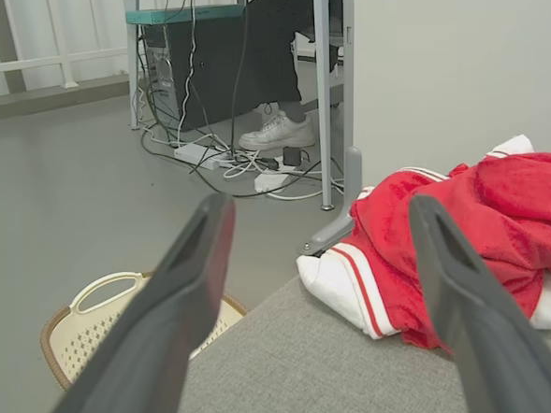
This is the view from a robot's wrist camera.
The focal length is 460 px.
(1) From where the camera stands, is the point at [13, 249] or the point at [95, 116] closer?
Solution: The point at [13, 249].
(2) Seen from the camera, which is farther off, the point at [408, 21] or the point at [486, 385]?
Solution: It's the point at [408, 21].
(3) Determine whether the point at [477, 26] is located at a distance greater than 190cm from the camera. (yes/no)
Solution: No.
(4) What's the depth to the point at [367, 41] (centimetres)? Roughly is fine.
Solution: Around 93cm.
